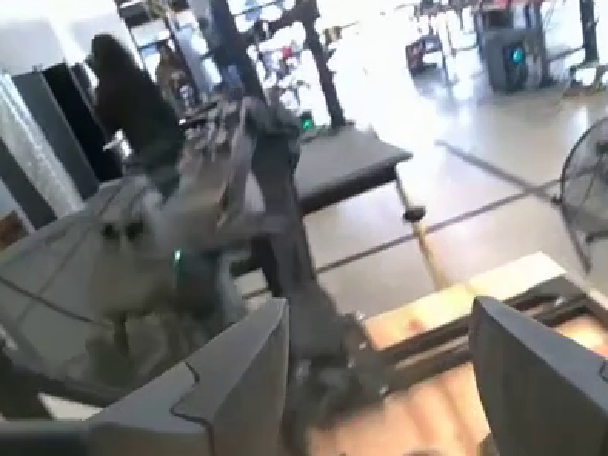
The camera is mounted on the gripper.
[request] Which is closest to the camera between the point at (533, 241) and the point at (502, 43)?
[reply] point at (533, 241)
[request] Say which is nearer to the lens: the point at (451, 352) or the point at (257, 350).
[reply] point at (257, 350)
[request] Depth estimate for the point at (470, 381), please. Give it in m.
[reply] 0.6
[request] What's the range from the camera to the point at (11, 213)? Give it in m.
[reply] 4.7
[request] What's the depth to the point at (356, 142)? Give it in m.
[reply] 1.3
